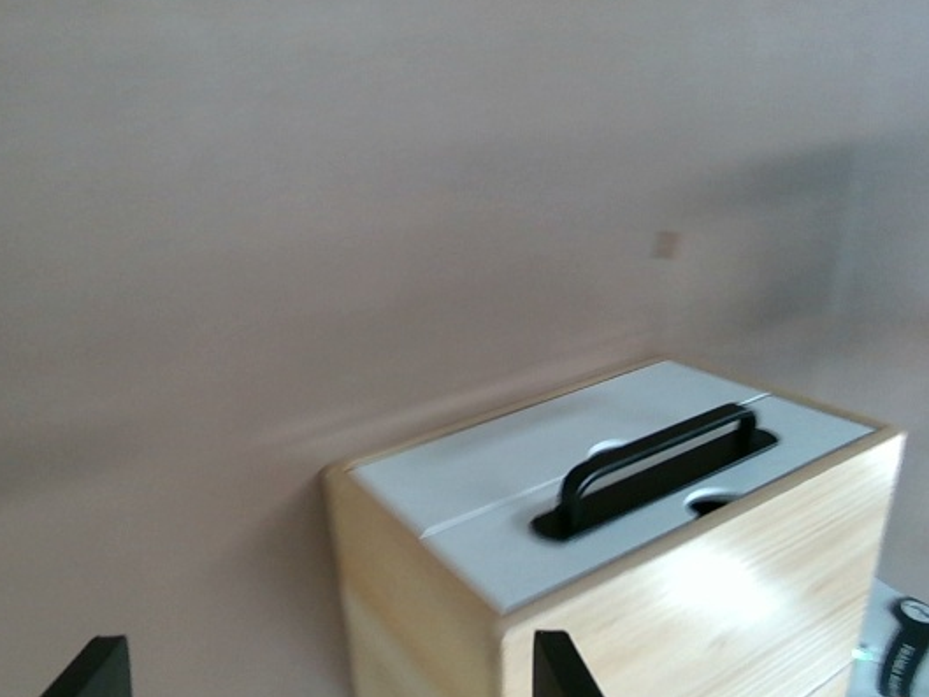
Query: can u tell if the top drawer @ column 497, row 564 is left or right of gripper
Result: right
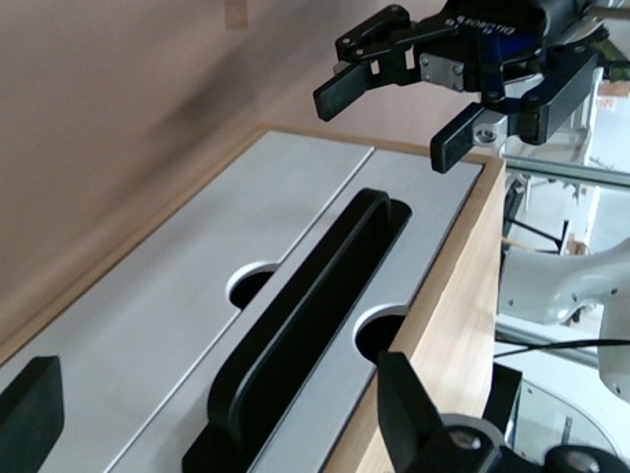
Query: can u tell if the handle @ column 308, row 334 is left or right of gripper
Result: right
